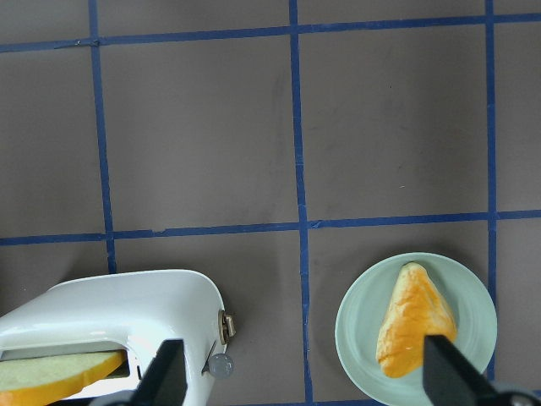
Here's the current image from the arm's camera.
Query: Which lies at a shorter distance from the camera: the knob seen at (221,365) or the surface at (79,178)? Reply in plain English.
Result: Looking at the knob seen at (221,365) and the surface at (79,178), what sits nearer the lens is the knob seen at (221,365).
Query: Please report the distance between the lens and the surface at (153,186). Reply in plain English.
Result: The surface at (153,186) sits 49.4 centimeters from the camera.
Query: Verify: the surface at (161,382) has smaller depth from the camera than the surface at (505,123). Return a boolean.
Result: true
